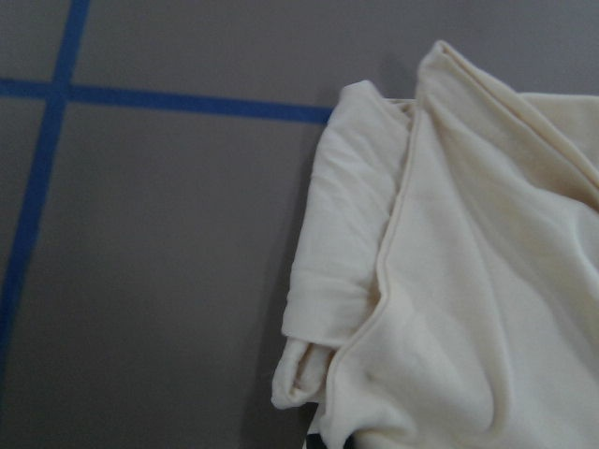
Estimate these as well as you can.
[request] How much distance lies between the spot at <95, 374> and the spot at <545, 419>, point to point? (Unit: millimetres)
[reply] approximately 194 mm
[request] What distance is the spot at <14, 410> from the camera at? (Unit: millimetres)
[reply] approximately 178 mm
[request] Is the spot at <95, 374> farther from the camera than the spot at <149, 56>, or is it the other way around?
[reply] the spot at <149, 56>
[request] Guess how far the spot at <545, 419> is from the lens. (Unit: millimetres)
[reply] approximately 188 mm
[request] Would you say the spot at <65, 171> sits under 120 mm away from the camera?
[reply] no
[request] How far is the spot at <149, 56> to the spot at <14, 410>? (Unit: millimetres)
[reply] approximately 178 mm
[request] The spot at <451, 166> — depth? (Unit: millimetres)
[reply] approximately 208 mm
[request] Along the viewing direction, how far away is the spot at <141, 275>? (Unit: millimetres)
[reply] approximately 197 mm
